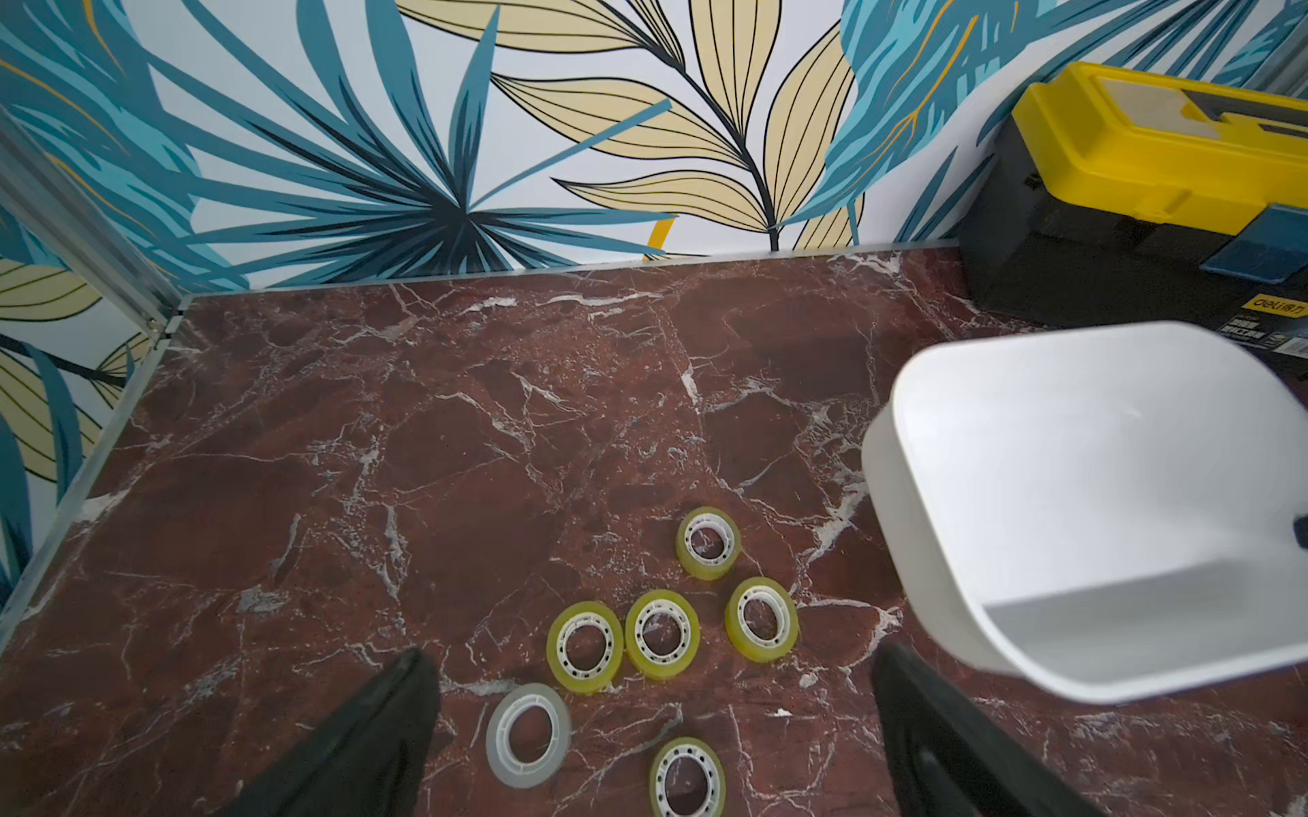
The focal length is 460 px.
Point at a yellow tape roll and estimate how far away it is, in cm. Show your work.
Pixel: (665, 602)
Edge pixels: (625, 634), (699, 634)
Size in pixels = 699 - 625 = 74 px
Actual size: about 4.7 cm
Distance from the camera = focal length * actual size / size in pixels = 460 * 4.7 / 74 = 29.2 cm
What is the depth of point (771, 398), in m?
0.42
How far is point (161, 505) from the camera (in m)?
0.33
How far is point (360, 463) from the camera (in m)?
0.36
